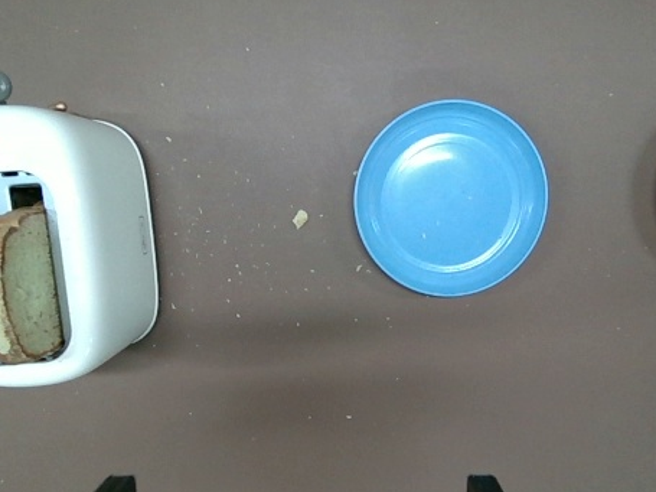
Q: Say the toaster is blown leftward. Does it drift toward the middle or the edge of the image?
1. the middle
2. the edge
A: 2.
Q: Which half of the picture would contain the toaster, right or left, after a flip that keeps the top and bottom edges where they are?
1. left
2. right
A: 2.
